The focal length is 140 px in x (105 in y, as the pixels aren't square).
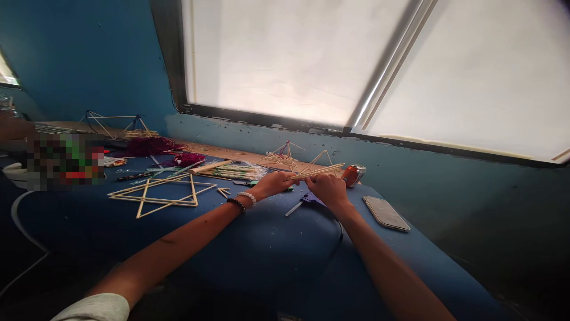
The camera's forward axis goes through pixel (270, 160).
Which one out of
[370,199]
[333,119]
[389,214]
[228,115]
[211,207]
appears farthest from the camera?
[228,115]

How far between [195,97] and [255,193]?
825 mm

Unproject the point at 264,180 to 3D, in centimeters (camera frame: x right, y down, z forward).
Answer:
(-1.5, 6.7, 35.6)

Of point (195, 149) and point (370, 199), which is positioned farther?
point (195, 149)

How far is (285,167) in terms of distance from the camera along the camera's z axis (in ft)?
2.251

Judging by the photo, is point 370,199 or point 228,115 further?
point 228,115

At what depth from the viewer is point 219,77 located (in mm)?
716

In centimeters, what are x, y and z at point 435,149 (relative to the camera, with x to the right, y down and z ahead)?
(85.0, -7.8, 72.7)

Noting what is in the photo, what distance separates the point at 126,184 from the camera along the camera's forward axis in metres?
0.389

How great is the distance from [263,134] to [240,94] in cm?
29.3

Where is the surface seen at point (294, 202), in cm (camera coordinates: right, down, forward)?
(6.9, 16.0, 40.8)

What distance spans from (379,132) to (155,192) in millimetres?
981

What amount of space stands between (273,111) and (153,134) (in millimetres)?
661

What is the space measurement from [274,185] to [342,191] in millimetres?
160

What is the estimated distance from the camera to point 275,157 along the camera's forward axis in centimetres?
62.2

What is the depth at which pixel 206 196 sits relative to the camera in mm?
384

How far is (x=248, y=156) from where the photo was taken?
78.8 cm

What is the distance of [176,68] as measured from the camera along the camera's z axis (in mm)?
733

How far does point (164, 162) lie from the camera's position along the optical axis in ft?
1.810

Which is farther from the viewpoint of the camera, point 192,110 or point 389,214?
point 192,110

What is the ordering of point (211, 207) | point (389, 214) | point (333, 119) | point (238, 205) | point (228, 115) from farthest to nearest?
point (228, 115), point (333, 119), point (389, 214), point (211, 207), point (238, 205)

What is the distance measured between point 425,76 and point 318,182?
31.01 inches

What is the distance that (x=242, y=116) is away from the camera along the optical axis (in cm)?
79.3
